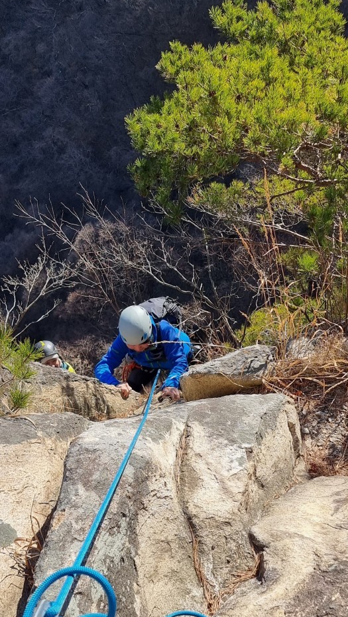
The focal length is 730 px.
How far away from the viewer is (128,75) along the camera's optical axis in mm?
18927

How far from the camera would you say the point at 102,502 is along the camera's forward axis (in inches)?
84.4

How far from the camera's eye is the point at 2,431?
308 cm

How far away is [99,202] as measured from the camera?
17.9 m

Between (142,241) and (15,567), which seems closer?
(15,567)

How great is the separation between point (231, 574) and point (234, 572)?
11 mm

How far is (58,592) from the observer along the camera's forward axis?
6.03ft

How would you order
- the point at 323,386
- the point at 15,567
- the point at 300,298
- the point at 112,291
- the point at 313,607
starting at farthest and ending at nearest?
the point at 112,291 → the point at 300,298 → the point at 323,386 → the point at 15,567 → the point at 313,607

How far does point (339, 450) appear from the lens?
310 centimetres

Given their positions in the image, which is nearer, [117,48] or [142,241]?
[142,241]

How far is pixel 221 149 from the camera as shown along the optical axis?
418cm

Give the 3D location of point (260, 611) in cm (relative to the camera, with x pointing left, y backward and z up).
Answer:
(-24, -197, -84)

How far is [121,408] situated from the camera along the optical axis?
4.60 m

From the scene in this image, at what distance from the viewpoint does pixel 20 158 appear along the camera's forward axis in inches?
780

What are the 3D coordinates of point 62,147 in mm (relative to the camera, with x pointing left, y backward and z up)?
(2867, -19248, 4133)

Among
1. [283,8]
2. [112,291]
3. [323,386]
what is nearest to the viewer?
[323,386]

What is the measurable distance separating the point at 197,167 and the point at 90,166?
14813 millimetres

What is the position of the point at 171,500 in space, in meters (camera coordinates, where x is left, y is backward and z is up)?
(0.01, -2.35, -0.63)

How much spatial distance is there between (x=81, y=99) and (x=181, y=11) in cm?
333

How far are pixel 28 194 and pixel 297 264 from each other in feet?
50.8

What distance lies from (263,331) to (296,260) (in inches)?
30.9

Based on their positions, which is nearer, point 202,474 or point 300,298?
point 202,474

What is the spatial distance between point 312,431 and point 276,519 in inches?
34.2
